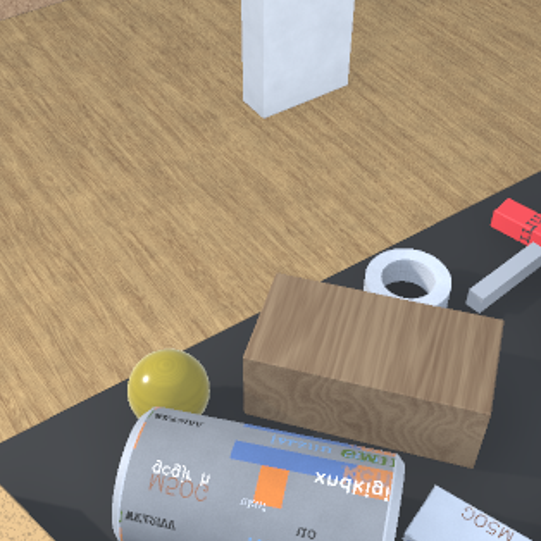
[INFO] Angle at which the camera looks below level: 46 deg
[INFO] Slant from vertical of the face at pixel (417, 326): 90 deg
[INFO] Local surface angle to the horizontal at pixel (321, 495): 15 deg
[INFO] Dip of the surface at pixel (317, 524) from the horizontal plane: 36 deg
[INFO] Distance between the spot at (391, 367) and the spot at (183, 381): 0.10 meters
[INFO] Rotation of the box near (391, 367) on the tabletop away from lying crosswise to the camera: 16 deg
